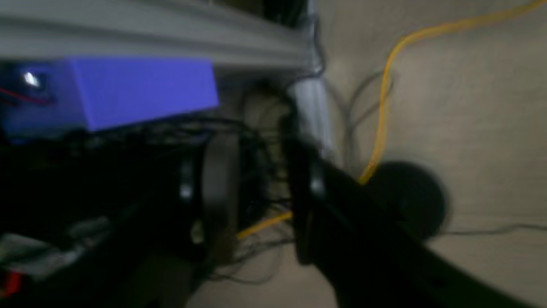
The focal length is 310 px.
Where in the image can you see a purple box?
(137, 90)

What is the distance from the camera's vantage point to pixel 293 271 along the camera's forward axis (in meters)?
0.896

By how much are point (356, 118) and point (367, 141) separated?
0.195 feet

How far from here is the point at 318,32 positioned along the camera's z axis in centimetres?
72.4

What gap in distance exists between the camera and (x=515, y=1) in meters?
0.599

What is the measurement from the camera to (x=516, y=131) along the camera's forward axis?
63.9 cm

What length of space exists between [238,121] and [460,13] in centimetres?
51.5

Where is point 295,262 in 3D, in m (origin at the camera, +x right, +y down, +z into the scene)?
(0.065, 0.317, 0.885)

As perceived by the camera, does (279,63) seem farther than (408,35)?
No

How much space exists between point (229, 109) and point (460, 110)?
0.537m

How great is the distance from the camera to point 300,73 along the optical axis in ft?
2.421

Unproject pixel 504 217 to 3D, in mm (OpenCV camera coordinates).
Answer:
(505, 141, 680)

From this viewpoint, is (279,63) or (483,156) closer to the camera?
(279,63)

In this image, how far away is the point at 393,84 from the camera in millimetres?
696

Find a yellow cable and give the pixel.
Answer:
[382,112]

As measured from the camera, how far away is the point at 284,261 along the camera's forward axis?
89.9 centimetres

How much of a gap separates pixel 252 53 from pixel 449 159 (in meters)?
0.528

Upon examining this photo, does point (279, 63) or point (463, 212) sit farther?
point (463, 212)

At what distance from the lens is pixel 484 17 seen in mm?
619
